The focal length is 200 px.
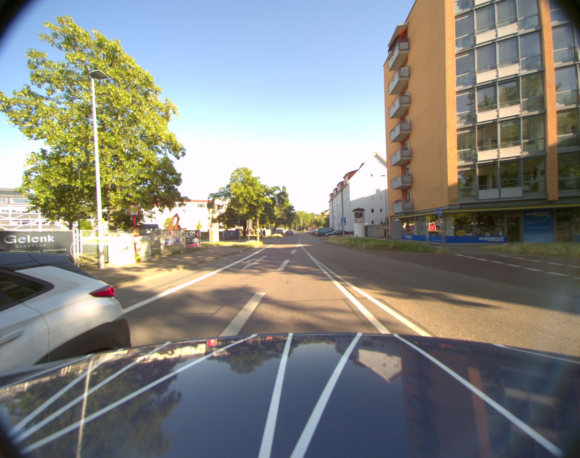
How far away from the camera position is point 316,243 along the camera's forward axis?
81.5 feet

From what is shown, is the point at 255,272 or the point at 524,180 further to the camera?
the point at 524,180

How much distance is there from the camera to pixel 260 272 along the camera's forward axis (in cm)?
859

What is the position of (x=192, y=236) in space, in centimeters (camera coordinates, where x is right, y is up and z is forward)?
(-836, -46, 1723)

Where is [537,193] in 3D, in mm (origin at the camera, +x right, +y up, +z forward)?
(16926, 2589, 13991)

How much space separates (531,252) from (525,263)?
9.16 ft

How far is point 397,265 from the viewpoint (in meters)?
9.57

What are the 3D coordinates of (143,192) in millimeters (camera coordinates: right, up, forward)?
(-8733, 2290, 12063)

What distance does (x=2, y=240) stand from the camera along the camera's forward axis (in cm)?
662

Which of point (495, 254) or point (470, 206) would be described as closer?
point (495, 254)

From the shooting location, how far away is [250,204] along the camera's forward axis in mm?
25395

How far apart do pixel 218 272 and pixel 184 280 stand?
5.49 feet

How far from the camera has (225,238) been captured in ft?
123

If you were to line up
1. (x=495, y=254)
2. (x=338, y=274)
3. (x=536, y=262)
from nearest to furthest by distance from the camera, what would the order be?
(x=338, y=274) → (x=536, y=262) → (x=495, y=254)

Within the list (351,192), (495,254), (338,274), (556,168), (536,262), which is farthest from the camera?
(351,192)

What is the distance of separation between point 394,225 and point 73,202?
29297 mm

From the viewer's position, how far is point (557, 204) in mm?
13192

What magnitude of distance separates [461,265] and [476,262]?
1281 millimetres

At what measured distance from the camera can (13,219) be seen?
62.6 m

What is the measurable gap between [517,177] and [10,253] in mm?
26110

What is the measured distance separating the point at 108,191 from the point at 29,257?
7186 millimetres

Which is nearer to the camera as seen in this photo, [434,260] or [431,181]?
[434,260]

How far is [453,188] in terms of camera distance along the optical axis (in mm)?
15099
